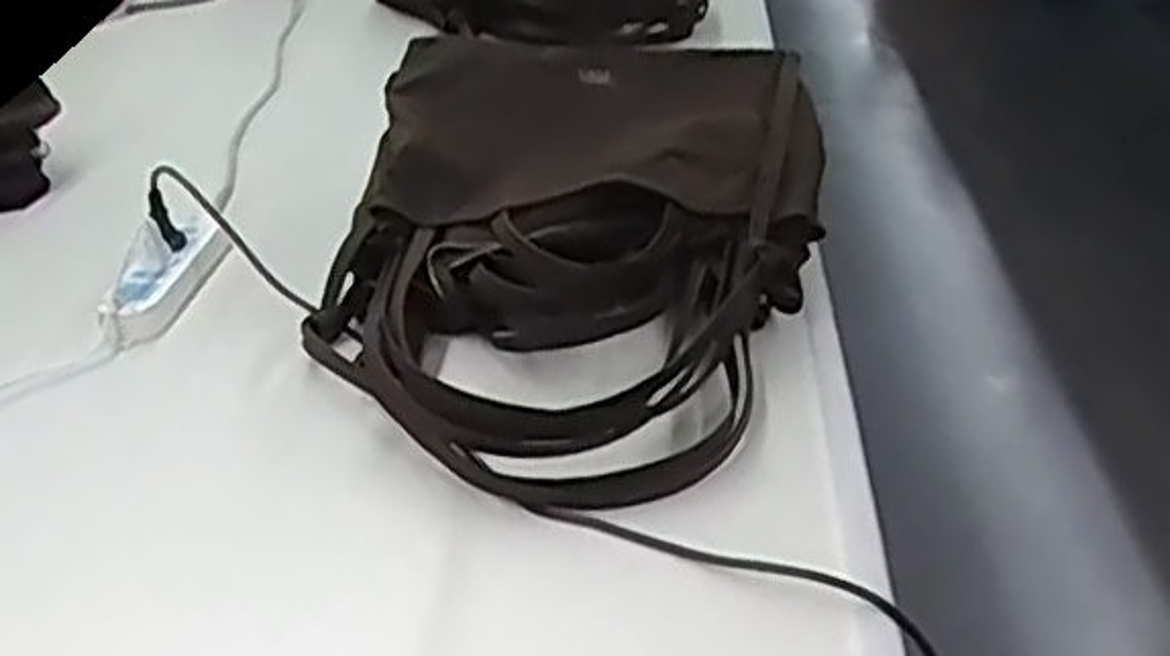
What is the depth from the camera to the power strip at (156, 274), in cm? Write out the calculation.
Edges: (203, 217), (109, 337)
Real span parallel to the image plane ≈ 12.9 cm
Span in pixels = √((203 - 109)² + (337 - 217)²) = 152 px
Focal length ≈ 1190 px
Depth = focal length · real span / span in pixels = 1190 · 12.9 / 152 = 101.0 cm
